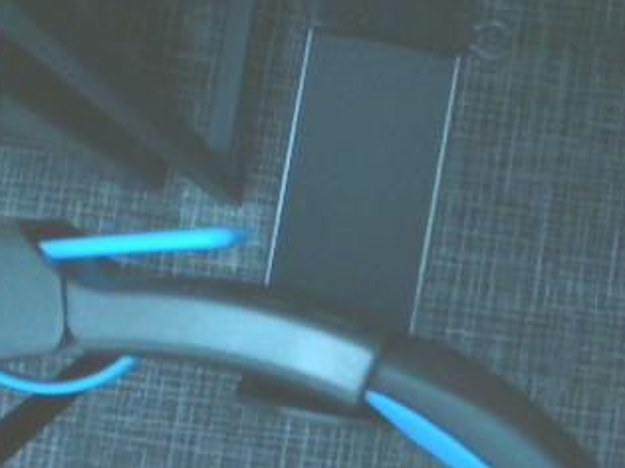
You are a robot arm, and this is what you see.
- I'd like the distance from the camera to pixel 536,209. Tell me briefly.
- The camera is 950 mm from pixel 536,209.
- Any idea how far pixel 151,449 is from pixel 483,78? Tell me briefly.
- Best guess: 393 mm.
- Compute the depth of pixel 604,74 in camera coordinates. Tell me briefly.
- Pixel 604,74 sits about 955 mm away.
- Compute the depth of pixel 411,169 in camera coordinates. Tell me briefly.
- Pixel 411,169 sits about 297 mm away.
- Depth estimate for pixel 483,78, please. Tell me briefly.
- About 961 mm.
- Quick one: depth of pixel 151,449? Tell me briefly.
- 952 mm from the camera.
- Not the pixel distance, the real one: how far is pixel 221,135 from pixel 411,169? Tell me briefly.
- They're about 651 mm apart.
